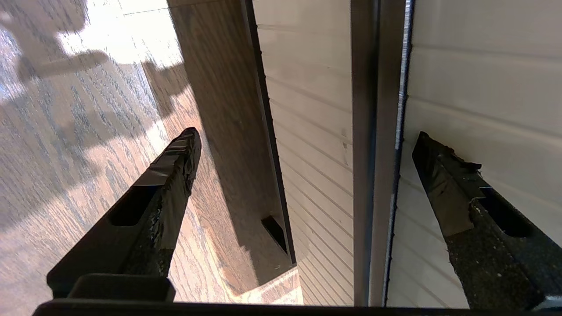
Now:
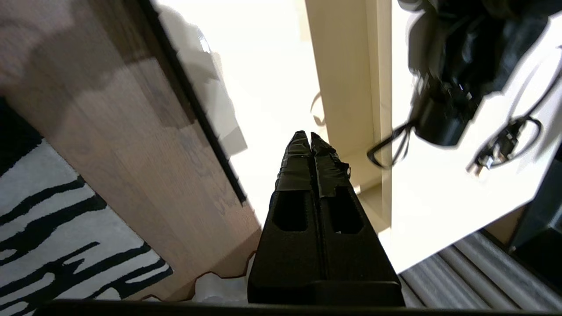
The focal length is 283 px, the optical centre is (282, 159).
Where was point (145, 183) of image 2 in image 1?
out of view
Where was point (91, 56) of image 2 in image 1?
out of view
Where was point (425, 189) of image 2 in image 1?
out of view
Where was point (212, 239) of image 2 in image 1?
out of view
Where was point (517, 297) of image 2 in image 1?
out of view
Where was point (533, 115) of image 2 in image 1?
out of view
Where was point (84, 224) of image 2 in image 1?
out of view
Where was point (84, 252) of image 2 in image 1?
out of view
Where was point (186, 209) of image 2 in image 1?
out of view
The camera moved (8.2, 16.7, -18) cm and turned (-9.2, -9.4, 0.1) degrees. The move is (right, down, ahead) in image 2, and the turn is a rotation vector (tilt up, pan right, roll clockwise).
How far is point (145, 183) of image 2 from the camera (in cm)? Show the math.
In image 1: out of view, so can't triangulate
Depth ~ 67.0 cm
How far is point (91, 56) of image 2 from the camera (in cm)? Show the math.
In image 1: out of view, so can't triangulate
Depth ~ 50.2 cm
